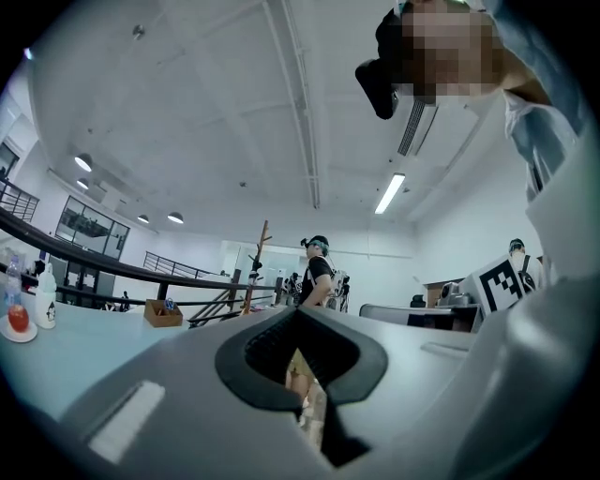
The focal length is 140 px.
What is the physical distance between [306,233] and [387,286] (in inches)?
101.86

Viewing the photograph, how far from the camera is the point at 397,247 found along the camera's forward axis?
3392mm

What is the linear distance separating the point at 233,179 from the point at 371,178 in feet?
11.665

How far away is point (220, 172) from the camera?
3430 mm

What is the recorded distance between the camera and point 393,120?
5.071ft

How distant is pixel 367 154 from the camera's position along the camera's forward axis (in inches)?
89.50

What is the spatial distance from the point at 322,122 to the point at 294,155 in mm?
978

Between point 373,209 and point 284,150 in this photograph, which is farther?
point 373,209

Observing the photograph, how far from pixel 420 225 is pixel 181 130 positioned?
649.3cm

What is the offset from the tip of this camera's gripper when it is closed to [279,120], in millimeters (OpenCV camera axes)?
(-278, -2050, 1915)

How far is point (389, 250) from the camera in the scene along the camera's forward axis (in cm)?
340.8

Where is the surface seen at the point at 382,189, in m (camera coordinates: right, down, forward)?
(2.009, -1.093, 2.917)

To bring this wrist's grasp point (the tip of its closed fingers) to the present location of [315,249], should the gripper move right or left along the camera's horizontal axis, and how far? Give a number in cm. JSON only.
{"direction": "right", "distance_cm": 17.6}

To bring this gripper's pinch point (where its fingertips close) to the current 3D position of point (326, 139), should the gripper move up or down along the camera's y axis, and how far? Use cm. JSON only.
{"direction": "up", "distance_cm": 172.1}

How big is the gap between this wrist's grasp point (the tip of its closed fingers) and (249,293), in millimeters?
1223

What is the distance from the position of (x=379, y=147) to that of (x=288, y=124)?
65.08 inches

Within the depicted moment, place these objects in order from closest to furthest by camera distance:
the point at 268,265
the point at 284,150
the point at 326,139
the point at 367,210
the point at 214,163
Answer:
the point at 326,139 < the point at 284,150 < the point at 214,163 < the point at 367,210 < the point at 268,265

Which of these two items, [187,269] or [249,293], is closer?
[249,293]

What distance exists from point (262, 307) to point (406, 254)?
3818 millimetres

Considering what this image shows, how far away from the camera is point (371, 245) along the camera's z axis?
3537mm

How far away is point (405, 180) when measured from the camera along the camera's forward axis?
7.926 feet

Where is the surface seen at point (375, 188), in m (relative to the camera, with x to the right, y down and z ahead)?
(1.901, -1.142, 3.028)

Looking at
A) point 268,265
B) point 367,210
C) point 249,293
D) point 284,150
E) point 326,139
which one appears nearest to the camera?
point 249,293

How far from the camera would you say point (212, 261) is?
4.359 metres

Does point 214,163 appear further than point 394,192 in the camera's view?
Yes

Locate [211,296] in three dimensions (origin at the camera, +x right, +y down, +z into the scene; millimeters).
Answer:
(-2021, 1446, 2971)

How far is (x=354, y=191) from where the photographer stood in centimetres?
330.1
